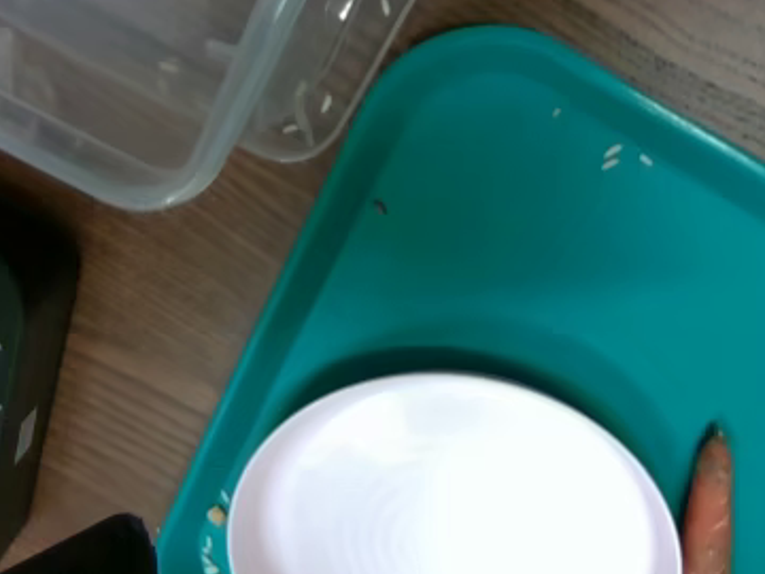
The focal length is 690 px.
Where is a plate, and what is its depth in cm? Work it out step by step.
Pixel: (453, 534)
Opposite edges: (228, 531), (674, 531)
Size in the image = 674 - 228 = 446 px
True size ≈ 18.1 cm
Distance = focal length × true size / size in the image = 690 × 18.1 / 446 = 28.0 cm
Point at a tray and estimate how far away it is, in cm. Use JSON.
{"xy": [657, 285], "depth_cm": 25.4}
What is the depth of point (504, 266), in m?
0.256
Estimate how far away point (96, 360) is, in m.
0.287
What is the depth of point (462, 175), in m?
0.245
